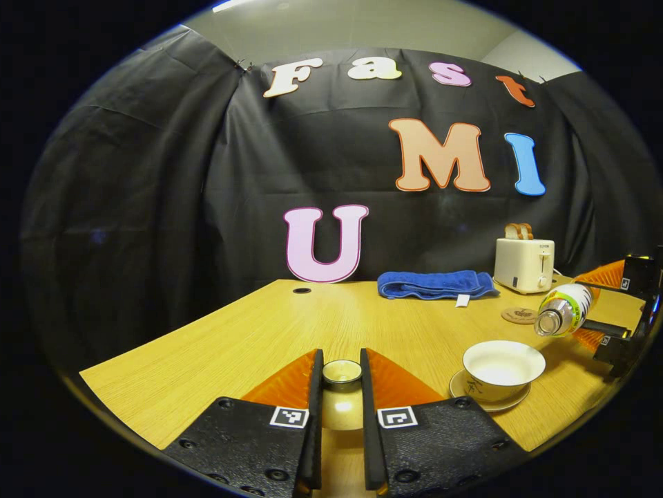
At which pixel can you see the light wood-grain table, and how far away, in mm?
(226, 339), 287 mm

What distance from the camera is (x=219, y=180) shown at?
0.73 meters

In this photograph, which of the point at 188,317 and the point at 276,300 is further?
the point at 188,317

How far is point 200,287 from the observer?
0.70 meters

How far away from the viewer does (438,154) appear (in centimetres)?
62.7

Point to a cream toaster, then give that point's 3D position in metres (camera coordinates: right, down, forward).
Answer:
(524, 264), at (0.487, 0.042, 0.401)

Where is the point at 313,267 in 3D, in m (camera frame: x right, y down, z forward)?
(-0.064, 0.072, 0.766)

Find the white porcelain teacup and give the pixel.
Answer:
(503, 367)

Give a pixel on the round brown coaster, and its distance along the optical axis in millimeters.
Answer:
(519, 315), 291 millimeters

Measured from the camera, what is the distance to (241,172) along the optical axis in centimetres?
77.8

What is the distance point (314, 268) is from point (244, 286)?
28.1cm

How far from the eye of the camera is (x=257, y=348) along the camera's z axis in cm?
27.0

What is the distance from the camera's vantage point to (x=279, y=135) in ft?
2.57

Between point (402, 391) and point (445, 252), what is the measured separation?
68.1cm

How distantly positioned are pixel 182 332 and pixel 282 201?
0.62 m

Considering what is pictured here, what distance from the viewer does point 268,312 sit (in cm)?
43.0

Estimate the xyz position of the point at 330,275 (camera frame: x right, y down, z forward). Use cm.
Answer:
(-0.4, 10.2, 74.3)

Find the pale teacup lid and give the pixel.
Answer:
[342,398]

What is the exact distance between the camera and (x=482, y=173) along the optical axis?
603 mm

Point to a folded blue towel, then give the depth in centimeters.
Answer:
(436, 284), 53.7 centimeters

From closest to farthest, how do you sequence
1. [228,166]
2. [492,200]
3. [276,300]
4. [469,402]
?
[469,402] < [276,300] < [492,200] < [228,166]

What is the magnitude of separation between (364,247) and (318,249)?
165mm

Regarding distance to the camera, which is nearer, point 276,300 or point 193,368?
point 193,368
